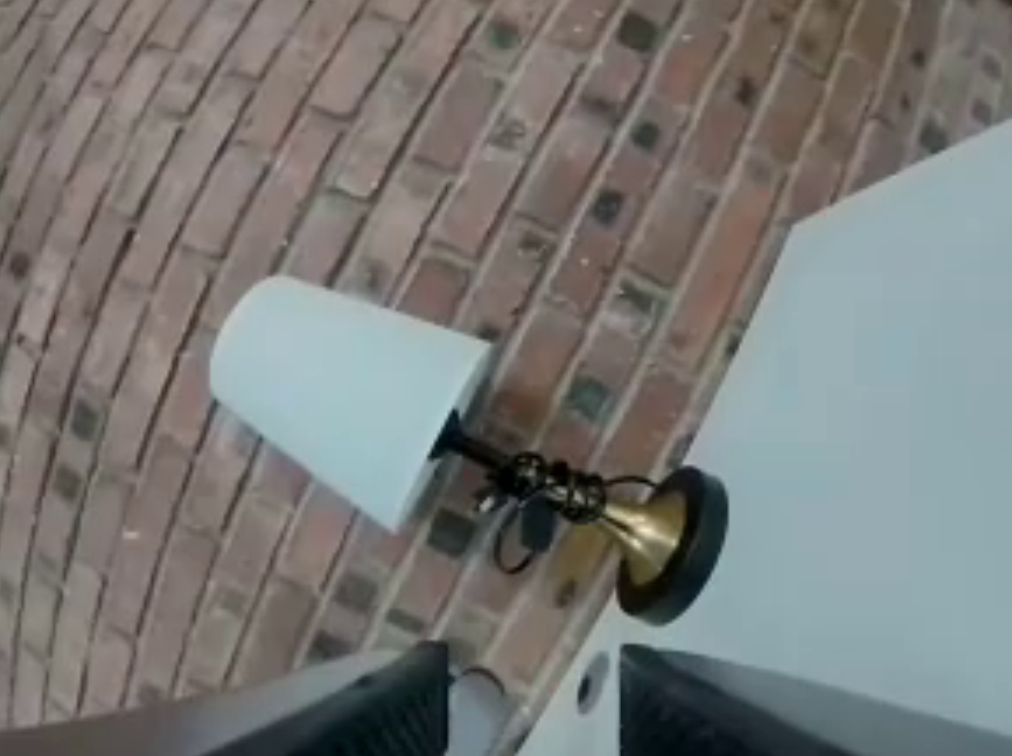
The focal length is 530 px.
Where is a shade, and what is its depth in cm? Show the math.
Position in the image: (351, 386)
Edges: (297, 461), (378, 305)
Size in the image = √((378 - 297)² + (461 - 305)²) = 176 px
Physical size ≈ 12.2 cm
Depth = focal length × physical size / size in the image = 530 × 12.2 / 176 = 36.7 cm
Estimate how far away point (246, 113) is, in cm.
47.5
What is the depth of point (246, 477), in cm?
49.3
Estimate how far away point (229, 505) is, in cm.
49.4
